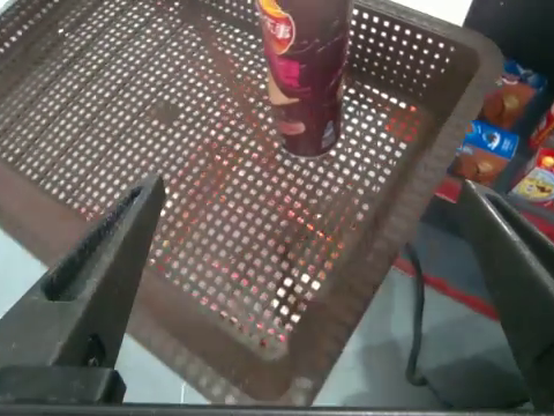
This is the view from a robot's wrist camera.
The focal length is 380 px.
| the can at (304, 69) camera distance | 0.272 m |
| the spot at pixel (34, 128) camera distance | 0.420 m |
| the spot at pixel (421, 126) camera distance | 0.389 m |
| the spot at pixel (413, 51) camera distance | 0.365 m |
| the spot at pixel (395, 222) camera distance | 0.284 m |
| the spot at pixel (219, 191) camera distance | 0.383 m |
